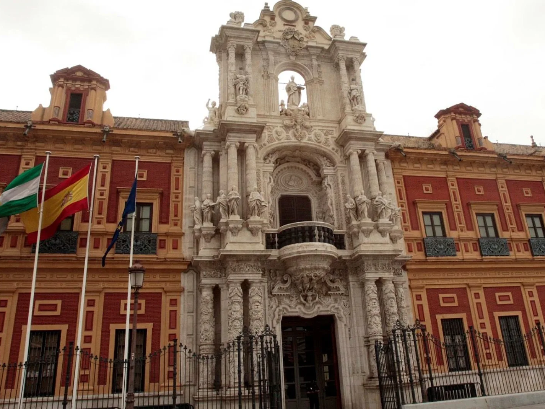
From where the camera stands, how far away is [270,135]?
18.8 m

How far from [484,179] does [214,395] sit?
14363 millimetres

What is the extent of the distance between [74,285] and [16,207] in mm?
2947

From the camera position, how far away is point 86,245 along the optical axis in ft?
53.9

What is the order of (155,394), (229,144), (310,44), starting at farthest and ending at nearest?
(310,44) → (229,144) → (155,394)

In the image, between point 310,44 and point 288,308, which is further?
point 310,44

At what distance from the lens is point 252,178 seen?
17245 mm

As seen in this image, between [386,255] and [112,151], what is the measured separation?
34.2 feet

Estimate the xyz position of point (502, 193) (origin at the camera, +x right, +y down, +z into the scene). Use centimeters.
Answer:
(1009, -51, 2069)

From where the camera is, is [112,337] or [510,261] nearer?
[112,337]

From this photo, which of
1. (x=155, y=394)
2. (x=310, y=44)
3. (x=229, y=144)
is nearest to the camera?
(x=155, y=394)

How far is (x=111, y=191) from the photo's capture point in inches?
687

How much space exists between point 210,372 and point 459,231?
11.3 metres

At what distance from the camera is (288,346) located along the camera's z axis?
1652 centimetres

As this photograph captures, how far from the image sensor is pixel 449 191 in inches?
793

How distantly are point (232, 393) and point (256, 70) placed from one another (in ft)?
40.7

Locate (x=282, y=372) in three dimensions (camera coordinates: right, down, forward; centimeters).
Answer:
(34, 529, 1537)

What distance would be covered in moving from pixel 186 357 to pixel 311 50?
1335cm

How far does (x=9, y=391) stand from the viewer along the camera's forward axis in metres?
14.3

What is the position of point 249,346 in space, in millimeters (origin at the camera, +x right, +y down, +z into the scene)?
(-626, 3864, 13349)

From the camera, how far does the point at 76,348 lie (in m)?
12.1

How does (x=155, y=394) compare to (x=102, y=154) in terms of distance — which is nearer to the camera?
(x=155, y=394)

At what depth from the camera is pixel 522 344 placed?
59.0 ft
